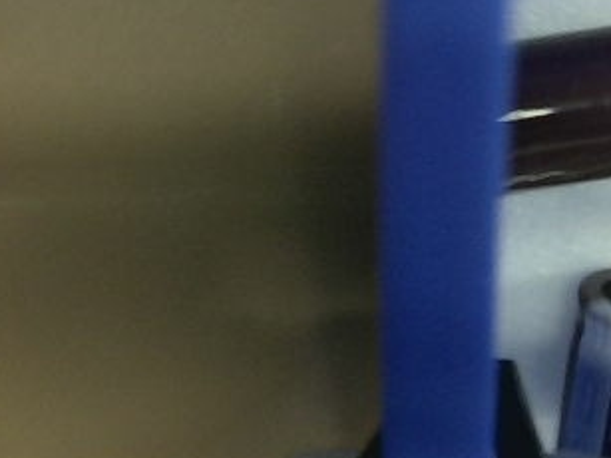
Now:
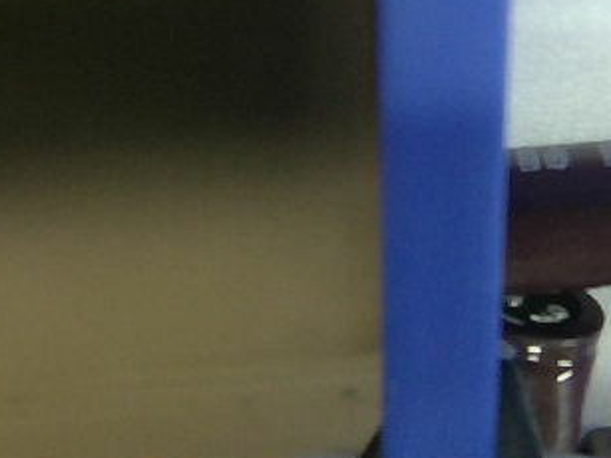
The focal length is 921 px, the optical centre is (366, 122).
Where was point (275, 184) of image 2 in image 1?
out of view
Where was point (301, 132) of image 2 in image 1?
out of view
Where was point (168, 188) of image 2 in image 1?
out of view
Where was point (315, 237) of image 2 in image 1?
out of view
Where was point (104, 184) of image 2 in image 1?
out of view
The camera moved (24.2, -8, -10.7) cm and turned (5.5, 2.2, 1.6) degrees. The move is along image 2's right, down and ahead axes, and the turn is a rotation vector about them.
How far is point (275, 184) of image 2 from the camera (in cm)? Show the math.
Same point in image 1: out of view, so can't triangulate
Depth ≈ 33.2 cm
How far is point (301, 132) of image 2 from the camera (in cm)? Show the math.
Same point in image 1: out of view, so can't triangulate
Depth ≈ 32.9 cm
